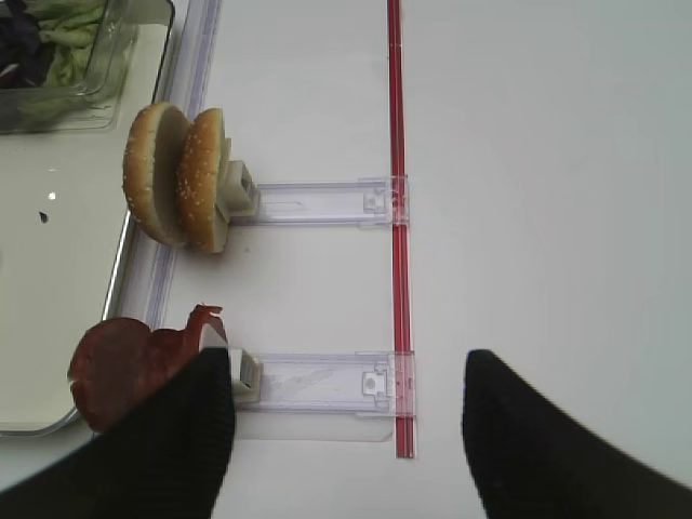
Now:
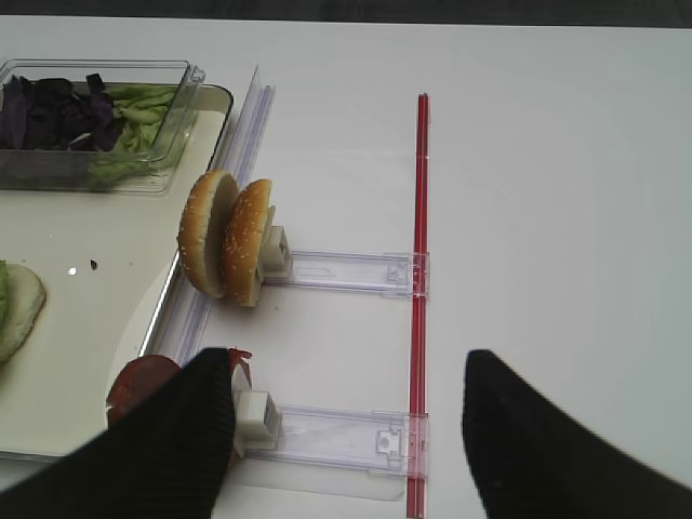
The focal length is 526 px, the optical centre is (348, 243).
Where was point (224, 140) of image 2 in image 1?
[170, 57]
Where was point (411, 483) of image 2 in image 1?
[400, 423]
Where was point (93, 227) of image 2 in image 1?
[36, 174]
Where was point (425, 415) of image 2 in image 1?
[411, 353]
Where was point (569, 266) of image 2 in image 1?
[560, 177]
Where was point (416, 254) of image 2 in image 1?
[394, 178]
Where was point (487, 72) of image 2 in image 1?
out of view
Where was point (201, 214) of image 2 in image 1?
[144, 159]
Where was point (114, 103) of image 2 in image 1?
[39, 24]
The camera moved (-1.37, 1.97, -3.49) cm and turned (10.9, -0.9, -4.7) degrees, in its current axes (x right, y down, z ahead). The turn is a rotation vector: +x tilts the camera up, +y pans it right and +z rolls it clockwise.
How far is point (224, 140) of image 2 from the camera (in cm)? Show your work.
In image 1: (170, 57)
Lens distortion: small
Corrected for the turn = (170, 57) rotated by (-10.9, 0.9, 4.7) degrees = (199, 152)
Parallax in x = 199 - 224 = -25 px
Pixels from centre = 199 - 348 = -149 px
Depth = (focal length * move right - pixels from centre * move ahead) / parallax = (526 * (-1.37) - (-149) * (-3.49)) / (-25) = (-720.62 - 520.01) / (-25) = -1240.63 / (-25) = 49.6 cm
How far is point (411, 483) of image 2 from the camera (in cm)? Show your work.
In image 1: (400, 423)
Lens distortion: small
Corrected for the turn = (400, 423) rotated by (-10.9, 0.9, 4.7) degrees = (393, 549)
Parallax in y = 549 - 483 = 66 px
Pixels from centre = 549 - 243 = 306 px
Depth = (focal length * move down - pixels from centre * move ahead) / parallax = (526 * 1.97 - 306 * (-3.49)) / 66 = (1036.22 - (-1067.94)) / 66 = 2104.16 / 66 = 31.9 cm
